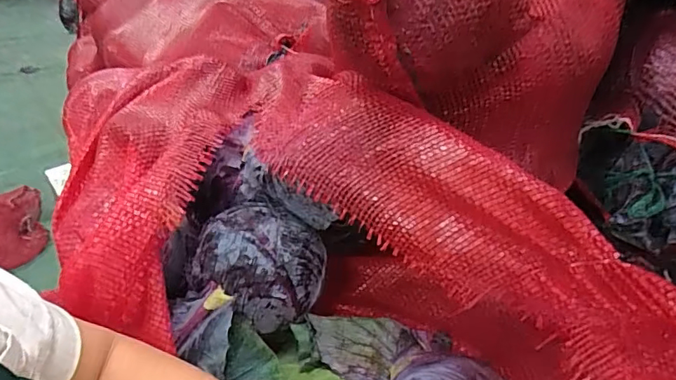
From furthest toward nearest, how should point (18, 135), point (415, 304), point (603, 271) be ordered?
point (18, 135) > point (415, 304) > point (603, 271)

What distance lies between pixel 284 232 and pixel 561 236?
22.1 cm

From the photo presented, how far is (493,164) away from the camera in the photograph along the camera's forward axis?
359 millimetres

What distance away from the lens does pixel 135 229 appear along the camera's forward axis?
383 mm

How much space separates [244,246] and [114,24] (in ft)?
2.770

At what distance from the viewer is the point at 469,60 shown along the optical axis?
0.375 metres

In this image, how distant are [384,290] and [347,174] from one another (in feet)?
0.514

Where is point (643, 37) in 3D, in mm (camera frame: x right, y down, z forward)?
(351, -175, 556)

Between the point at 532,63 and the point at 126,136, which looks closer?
the point at 532,63

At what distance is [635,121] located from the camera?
543 mm

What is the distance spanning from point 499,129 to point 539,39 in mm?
90

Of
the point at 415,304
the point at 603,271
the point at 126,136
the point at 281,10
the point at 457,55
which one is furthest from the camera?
the point at 281,10

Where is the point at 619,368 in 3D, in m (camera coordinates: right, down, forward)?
(0.197, 0.125, 0.340)

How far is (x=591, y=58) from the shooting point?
0.395m

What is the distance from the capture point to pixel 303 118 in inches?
16.57

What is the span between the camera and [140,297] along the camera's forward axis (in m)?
0.380

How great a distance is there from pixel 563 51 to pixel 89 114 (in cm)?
49.4

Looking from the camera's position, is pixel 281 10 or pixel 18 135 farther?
pixel 18 135

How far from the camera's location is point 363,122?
0.397 meters

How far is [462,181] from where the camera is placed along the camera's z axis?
361 millimetres

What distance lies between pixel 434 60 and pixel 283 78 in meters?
0.264

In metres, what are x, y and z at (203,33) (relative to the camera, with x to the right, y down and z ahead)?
(-0.246, -0.287, 0.888)
